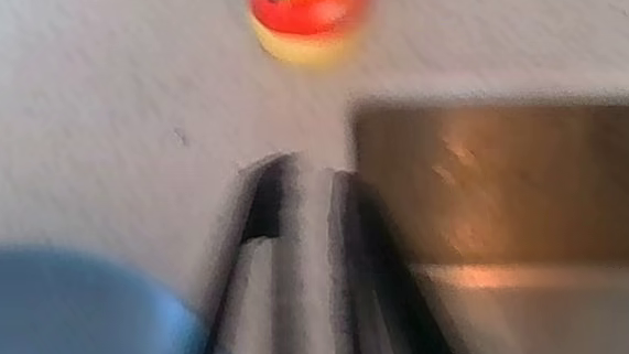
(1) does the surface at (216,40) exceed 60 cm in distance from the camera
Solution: No.
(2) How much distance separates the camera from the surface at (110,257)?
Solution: It's about 28.8 cm away.
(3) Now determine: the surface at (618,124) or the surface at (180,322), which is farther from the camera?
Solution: I think the surface at (618,124).
